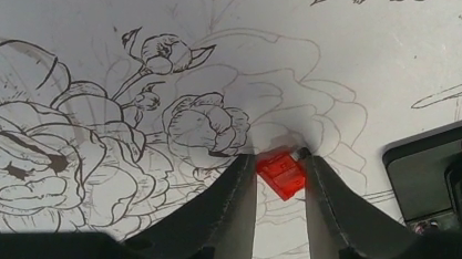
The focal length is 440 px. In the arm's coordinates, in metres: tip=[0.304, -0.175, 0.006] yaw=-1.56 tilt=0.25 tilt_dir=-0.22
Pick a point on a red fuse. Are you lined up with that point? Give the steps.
Red fuse: at (279, 169)
Spot straight below the gripper: (265, 163)
Gap right in the image ~ 0.005 m
Gap up in the image ~ -0.002 m
Image right, in the arm's axes = (cos(yaw), sin(yaw)) = (cos(-1.56), sin(-1.56)) = (0.011, -1.000)
Image up, in the arm's axes = (-sin(yaw), cos(yaw)) = (1.000, 0.011)
Move = gap right * image right + gap up * image up = 0.005 * (0.011, -1.000) + (-0.002) * (1.000, 0.011) = (-0.002, -0.005) m
New position = tip + move = (0.304, -0.175) + (-0.002, -0.005) = (0.302, -0.180) m
Distance to move = sqrt((-0.002)**2 + (-0.005)**2) = 0.005 m
Lined up (within 0.02 m)? 0.005 < 0.02, so yes
